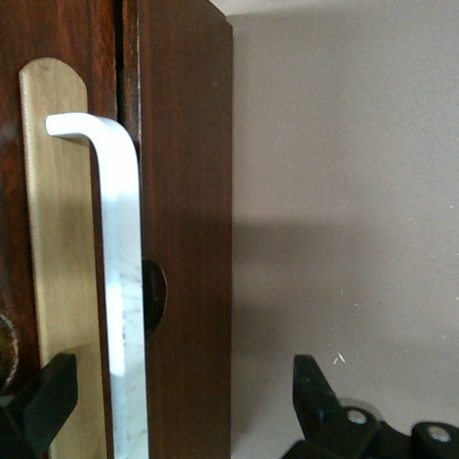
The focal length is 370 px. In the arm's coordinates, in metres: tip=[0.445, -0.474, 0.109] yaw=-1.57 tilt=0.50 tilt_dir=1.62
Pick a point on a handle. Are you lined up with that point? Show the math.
Handle: pixel (116, 155)
Where the gripper would land: (184, 373)
Error right in the picture ≈ -0.001 m
Error up in the picture ≈ 0.092 m
Picture right, in the arm's axes = (cos(yaw), sin(yaw)) = (cos(-1.57), sin(-1.57)) = (0.001, -1.000)
Picture up, in the arm's axes = (-sin(yaw), cos(yaw)) = (1.000, 0.001)
Move = error right × picture right + error up × picture up = -0.001 × (0.001, -1.000) + 0.092 × (1.000, 0.001) = (0.092, 0.001) m
New position = tip + move = (0.445, -0.474) + (0.092, 0.001) = (0.537, -0.473) m
Distance to move = √(0.092² + 0.001²) = 0.092 m
Lined up (within 0.02 m)? 0.092 ≥ 0.02, so no
